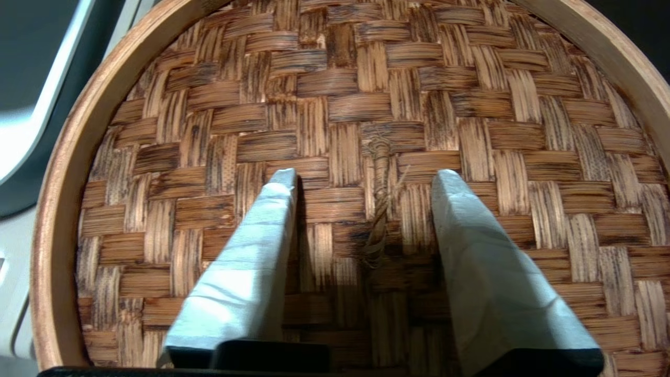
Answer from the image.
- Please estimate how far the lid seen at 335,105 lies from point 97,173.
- About 11.1 cm
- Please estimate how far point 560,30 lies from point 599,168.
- About 6.8 cm
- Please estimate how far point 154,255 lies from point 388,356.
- About 10.1 cm
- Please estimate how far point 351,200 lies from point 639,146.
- About 12.3 cm
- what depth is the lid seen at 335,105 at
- About 14.8 cm
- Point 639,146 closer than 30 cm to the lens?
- Yes
